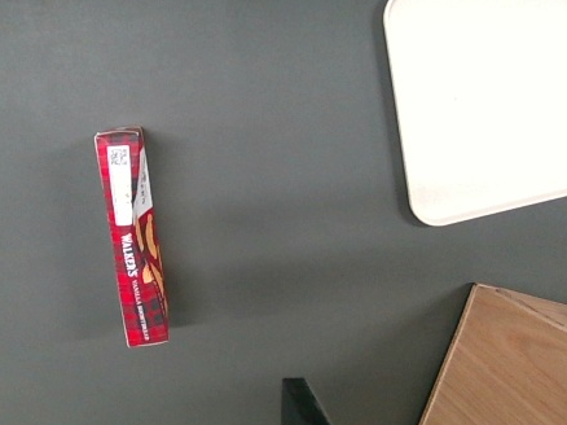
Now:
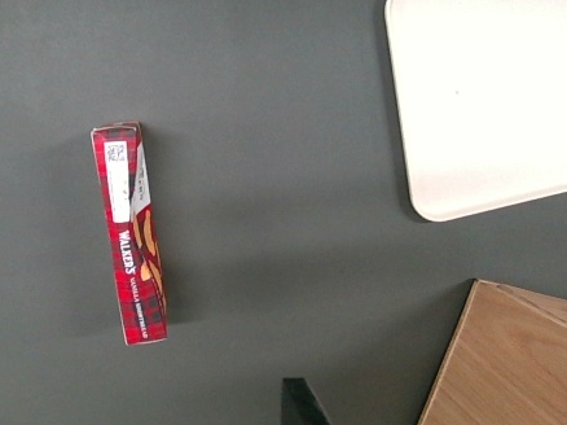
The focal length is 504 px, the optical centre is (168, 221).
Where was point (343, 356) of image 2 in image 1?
[343, 360]
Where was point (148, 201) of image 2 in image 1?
[150, 205]
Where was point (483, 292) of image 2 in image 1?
[482, 296]
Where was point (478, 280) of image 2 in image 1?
[477, 284]
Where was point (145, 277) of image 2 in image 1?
[147, 280]
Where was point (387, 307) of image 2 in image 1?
[387, 311]
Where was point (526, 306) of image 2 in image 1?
[524, 309]
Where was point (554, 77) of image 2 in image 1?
[551, 83]
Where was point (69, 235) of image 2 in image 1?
[71, 238]
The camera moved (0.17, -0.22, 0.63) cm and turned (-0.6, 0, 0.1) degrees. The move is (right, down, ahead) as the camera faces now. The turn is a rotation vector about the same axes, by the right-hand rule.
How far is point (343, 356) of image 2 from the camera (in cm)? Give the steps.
In image 1: (343, 360)
Lens distortion: small
With the camera's turn undone = (343, 360) rotated by (0.6, 0, -0.1) degrees = (343, 354)
Shift in y = 354 - 356 = -2 px, too small to triangulate
Estimated depth: about 61.2 cm
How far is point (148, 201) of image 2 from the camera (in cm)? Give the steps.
In image 1: (150, 205)
Lens distortion: small
With the camera's turn undone = (150, 205) rotated by (0.6, 0, -0.1) degrees = (150, 200)
Shift in x = 150 - 148 = 2 px, too small to triangulate
Estimated depth: about 54.9 cm
